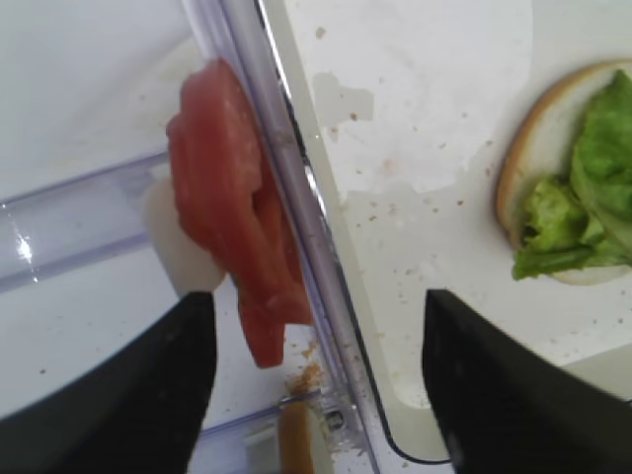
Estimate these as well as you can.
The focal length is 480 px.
**Question:** What's the fingertip-to-target distance if the target is the tomato slice @ (x=229, y=206), in cm? Answer in JSON.
**Answer:** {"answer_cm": 4.0}

